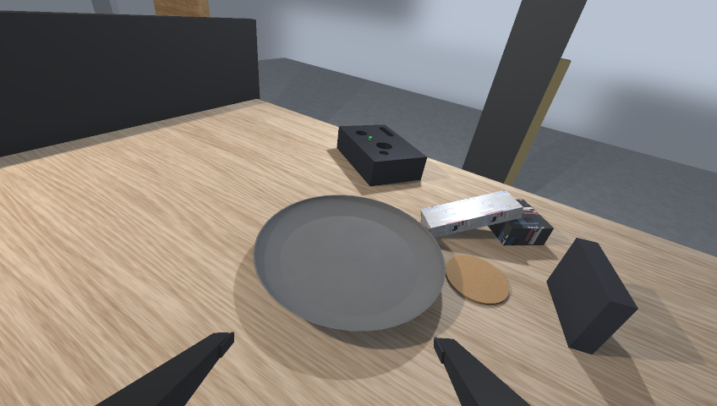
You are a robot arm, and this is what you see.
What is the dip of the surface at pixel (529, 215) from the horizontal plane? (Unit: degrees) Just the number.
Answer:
0
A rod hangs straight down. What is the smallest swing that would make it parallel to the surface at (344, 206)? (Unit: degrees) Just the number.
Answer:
60
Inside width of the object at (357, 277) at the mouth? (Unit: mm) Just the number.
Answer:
244
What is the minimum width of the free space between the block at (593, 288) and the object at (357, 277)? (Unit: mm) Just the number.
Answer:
149
